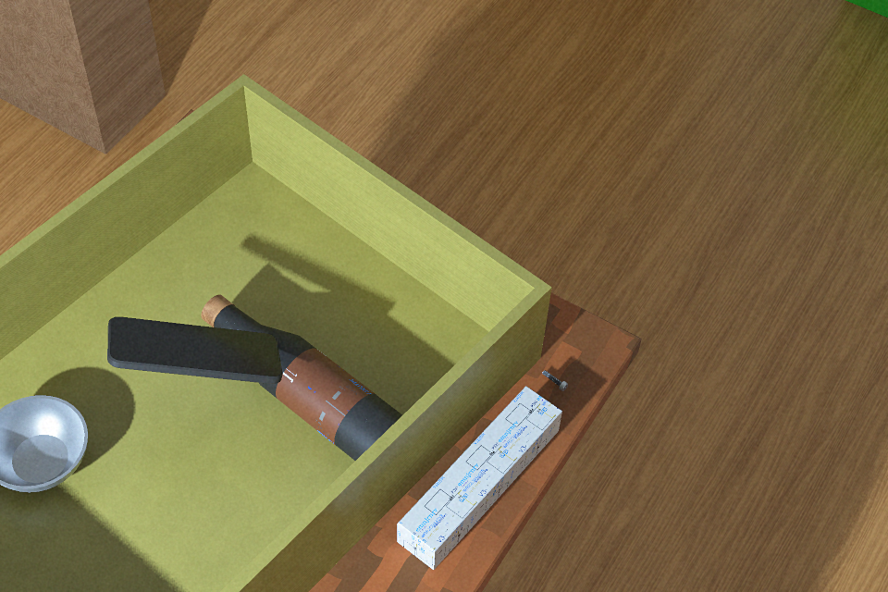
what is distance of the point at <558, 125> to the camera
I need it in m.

2.75 metres.

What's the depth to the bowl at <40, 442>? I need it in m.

1.34 metres.

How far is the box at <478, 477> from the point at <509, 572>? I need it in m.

0.95 metres.

